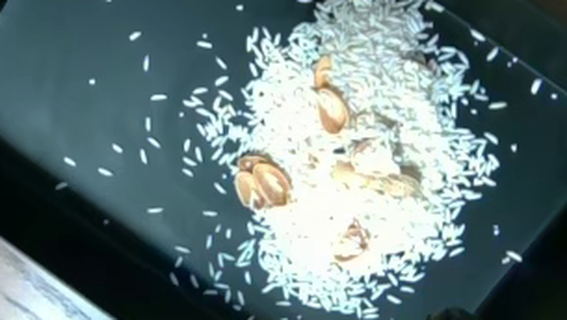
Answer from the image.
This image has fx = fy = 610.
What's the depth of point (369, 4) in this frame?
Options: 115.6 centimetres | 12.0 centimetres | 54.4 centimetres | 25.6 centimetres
25.6 centimetres
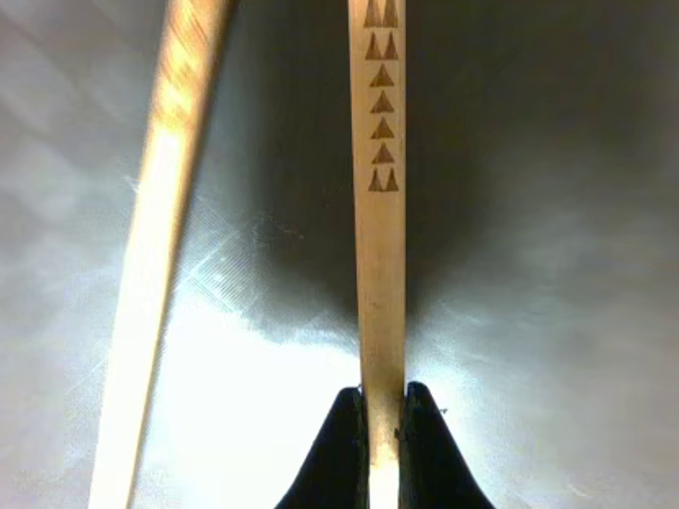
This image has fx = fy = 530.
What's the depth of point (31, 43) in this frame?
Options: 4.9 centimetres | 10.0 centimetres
10.0 centimetres
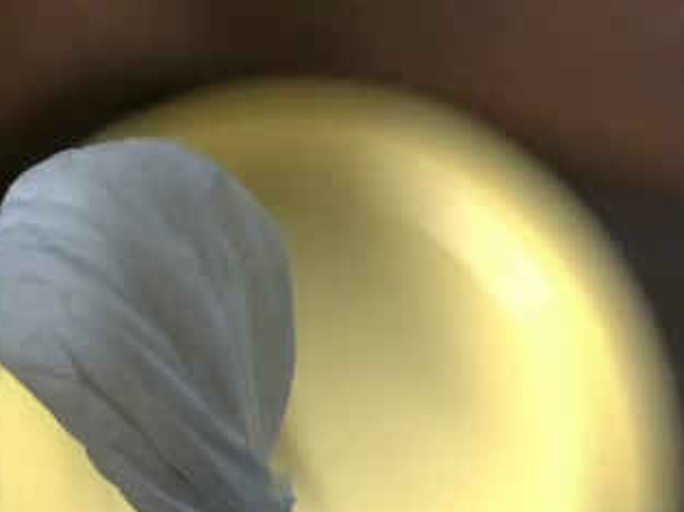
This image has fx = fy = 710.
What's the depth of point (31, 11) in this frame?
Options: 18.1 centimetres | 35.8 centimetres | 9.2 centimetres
18.1 centimetres
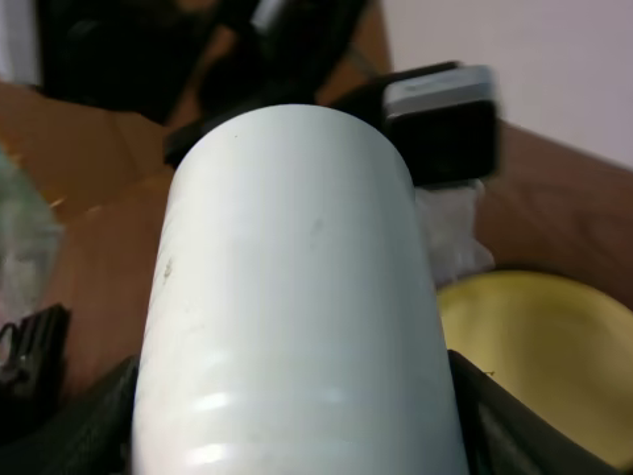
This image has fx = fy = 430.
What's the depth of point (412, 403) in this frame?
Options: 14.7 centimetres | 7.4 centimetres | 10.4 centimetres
7.4 centimetres
